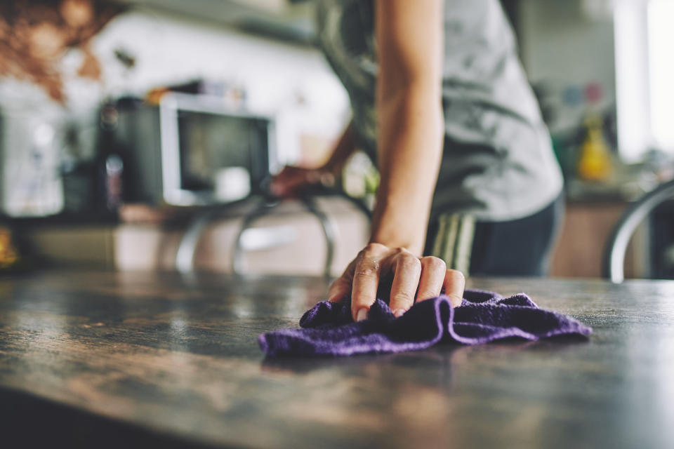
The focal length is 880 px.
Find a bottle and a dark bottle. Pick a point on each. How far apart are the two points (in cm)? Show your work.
Bottle: pixel (595, 152), depth ≈ 280.6 cm
Dark bottle: pixel (109, 162), depth ≈ 197.1 cm
Difference across the image ≈ 134.0 cm
Depth difference = 280.6 - 197.1 = 83.5 cm
Distance = sqrt(difference across the image^2 + depth difference^2) = sqrt(134.0^2 + 83.5^2) = 157.9 cm
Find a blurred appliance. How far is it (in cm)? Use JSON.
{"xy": [196, 151], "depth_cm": 235.8}
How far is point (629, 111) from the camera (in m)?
2.866
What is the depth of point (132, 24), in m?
2.641
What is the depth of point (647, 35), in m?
2.869
